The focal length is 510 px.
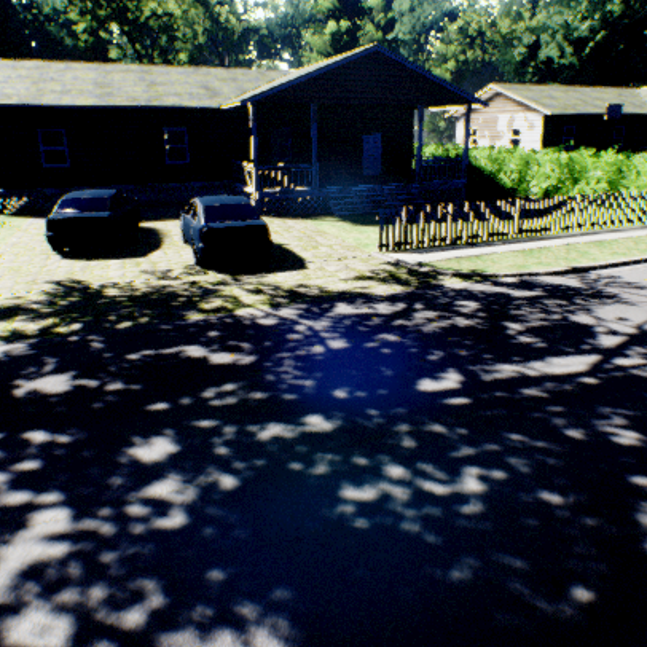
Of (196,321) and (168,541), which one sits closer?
(168,541)

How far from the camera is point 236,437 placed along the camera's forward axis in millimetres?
6121

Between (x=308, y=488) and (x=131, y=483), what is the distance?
178cm

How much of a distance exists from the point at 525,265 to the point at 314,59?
189 feet

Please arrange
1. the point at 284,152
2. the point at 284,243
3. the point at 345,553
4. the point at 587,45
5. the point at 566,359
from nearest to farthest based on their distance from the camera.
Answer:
the point at 345,553 → the point at 566,359 → the point at 284,243 → the point at 284,152 → the point at 587,45

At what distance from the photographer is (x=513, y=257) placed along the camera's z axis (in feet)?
43.9

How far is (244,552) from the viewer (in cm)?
457

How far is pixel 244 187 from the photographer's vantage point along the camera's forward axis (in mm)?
21509

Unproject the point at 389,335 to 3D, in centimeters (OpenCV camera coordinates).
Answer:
(115, 16, 878)

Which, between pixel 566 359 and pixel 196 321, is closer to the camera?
pixel 566 359

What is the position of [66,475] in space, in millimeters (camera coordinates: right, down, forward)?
(-2632, 1520, 5556)

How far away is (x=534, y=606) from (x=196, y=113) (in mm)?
23423

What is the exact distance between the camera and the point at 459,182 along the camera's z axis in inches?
910

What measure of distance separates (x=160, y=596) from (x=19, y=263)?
41.0 ft

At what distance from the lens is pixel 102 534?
4.80m

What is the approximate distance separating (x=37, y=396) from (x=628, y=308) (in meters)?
10.3

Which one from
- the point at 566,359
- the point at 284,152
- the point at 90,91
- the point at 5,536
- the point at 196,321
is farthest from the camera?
the point at 284,152

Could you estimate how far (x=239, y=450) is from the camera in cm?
589

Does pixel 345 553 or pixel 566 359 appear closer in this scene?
pixel 345 553

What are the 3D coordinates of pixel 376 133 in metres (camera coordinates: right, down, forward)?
(2.87, -10.24, 26.13)

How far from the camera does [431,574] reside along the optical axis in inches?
169

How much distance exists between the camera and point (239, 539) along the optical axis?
4.70 meters

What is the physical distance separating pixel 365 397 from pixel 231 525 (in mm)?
2587
